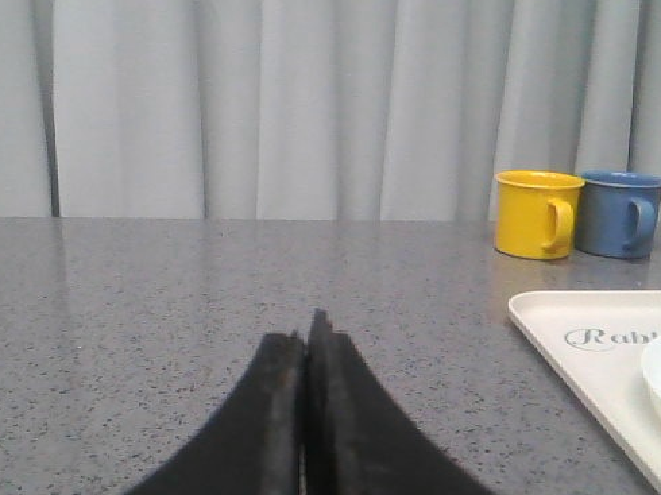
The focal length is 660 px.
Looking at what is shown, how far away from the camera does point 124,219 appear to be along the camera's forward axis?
2.319 ft

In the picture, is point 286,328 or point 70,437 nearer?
point 70,437

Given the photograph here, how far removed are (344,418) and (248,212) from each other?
2.127ft

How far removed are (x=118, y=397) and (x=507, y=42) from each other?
0.542 m

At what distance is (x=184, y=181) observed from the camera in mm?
699

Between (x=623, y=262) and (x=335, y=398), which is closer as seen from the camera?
(x=335, y=398)

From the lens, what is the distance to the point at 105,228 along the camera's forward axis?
671 mm

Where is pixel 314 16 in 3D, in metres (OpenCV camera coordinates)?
(-0.016, -0.232, 0.659)

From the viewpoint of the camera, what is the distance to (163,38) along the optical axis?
0.653 meters

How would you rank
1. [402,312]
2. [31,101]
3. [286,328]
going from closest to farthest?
[286,328], [402,312], [31,101]

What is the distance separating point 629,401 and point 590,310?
0.125 m

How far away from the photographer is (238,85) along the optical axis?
68.7cm

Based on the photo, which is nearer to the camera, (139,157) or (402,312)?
(402,312)

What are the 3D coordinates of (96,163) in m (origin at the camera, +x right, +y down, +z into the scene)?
(-0.245, -0.088, 0.686)

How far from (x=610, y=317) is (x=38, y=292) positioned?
1.350ft

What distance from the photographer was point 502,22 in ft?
2.261

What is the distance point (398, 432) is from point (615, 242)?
0.576 m

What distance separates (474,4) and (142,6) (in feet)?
1.100

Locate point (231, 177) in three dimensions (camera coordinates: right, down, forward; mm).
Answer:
(-108, -76, 715)

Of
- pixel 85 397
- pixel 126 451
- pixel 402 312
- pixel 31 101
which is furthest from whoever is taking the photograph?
pixel 31 101

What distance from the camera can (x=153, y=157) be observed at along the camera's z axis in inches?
27.12

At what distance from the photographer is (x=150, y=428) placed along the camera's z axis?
31.9cm

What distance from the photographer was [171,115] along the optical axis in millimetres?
676
